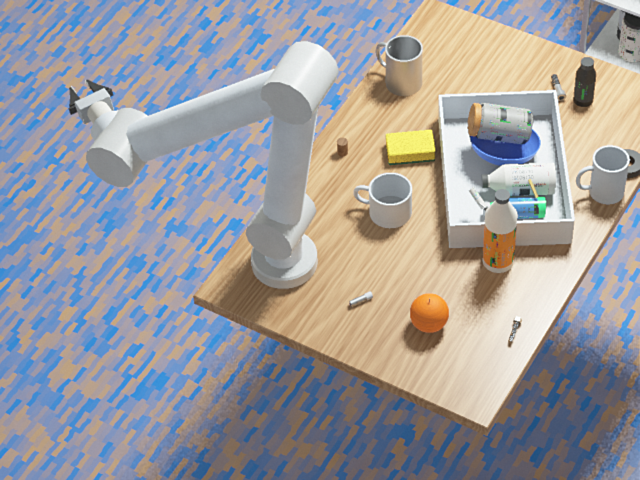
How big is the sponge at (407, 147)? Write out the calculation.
Physical size ≈ 10.1 cm
Edges: (387, 149), (433, 145)
Size in pixels = √((433 - 387)² + (149 - 145)²) = 46 px
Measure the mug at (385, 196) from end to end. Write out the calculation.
Physical size ≈ 11.6 cm
Edges: (376, 177), (400, 225)
Size in pixels = √((400 - 376)² + (225 - 177)²) = 54 px
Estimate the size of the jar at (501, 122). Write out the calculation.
Physical size ≈ 13.8 cm
Edges: (468, 118), (531, 127)
Size in pixels = √((531 - 468)² + (127 - 118)²) = 64 px
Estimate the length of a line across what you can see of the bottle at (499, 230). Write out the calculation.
Physical size ≈ 6.3 cm
Edges: (484, 230), (515, 231)
Size in pixels = √((515 - 484)² + (231 - 230)²) = 31 px
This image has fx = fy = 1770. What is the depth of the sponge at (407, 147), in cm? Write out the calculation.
Depth = focal length × physical size / size in pixels = 1770 × 10.1 / 46 = 388.6 cm
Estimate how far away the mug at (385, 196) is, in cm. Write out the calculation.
Depth = focal length × physical size / size in pixels = 1770 × 11.6 / 54 = 380.2 cm
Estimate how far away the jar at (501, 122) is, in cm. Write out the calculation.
Depth = focal length × physical size / size in pixels = 1770 × 13.8 / 64 = 381.7 cm
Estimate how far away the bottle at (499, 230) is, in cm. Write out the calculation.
Depth = focal length × physical size / size in pixels = 1770 × 6.3 / 31 = 359.7 cm
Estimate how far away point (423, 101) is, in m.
4.024
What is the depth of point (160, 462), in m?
4.370
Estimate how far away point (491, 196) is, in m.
3.830
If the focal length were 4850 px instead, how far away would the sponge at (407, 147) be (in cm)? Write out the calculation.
Depth = focal length × physical size / size in pixels = 4850 × 10.1 / 46 = 1064.9 cm
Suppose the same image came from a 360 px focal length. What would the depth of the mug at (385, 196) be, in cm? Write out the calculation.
Depth = focal length × physical size / size in pixels = 360 × 11.6 / 54 = 77.3 cm
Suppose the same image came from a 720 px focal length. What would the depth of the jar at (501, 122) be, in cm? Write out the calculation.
Depth = focal length × physical size / size in pixels = 720 × 13.8 / 64 = 155.2 cm
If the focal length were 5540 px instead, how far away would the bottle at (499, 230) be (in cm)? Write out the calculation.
Depth = focal length × physical size / size in pixels = 5540 × 6.3 / 31 = 1125.9 cm
